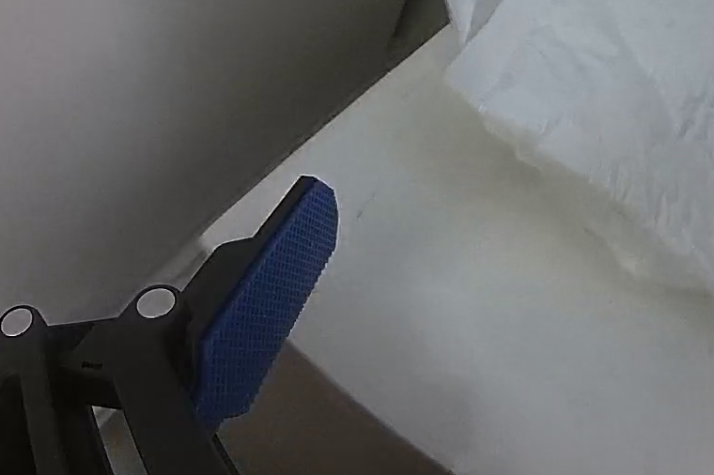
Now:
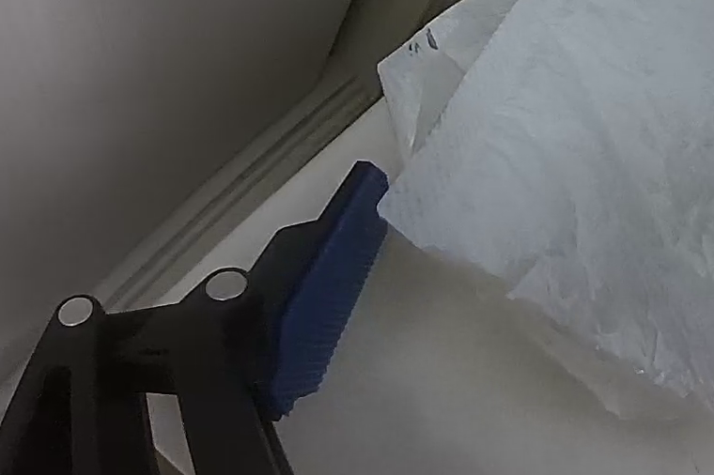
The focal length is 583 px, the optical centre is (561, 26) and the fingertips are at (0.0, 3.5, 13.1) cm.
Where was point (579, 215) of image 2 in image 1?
[605, 106]
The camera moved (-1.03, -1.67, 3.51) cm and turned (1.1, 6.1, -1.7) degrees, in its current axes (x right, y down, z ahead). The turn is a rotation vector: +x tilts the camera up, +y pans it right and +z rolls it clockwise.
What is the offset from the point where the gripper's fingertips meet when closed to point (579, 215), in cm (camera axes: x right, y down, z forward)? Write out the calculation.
Match in image 1: (605, 106)
Lens distortion: too large to triangulate
Estimated depth ≈ 12.4 cm
Right of the camera ≈ 0.4 cm
Down from the camera ≈ 4.2 cm
Offset = (right, down, depth) - fingertips = (0.4, 4.2, 12.4) - (0.0, 3.5, 13.1) = (0.4, 0.7, -0.7) cm
Between the fingers? yes
